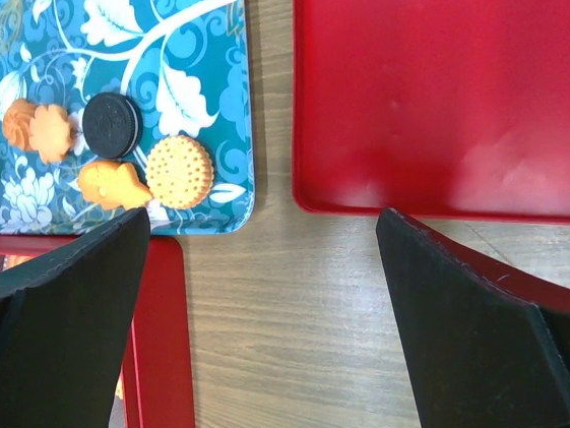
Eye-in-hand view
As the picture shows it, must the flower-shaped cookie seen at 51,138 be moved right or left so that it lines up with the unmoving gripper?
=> Right.
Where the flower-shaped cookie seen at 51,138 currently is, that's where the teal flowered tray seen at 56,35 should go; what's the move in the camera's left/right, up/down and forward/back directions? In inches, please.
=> Left: 0.0 in, down: 3.2 in, back: 0.2 in.
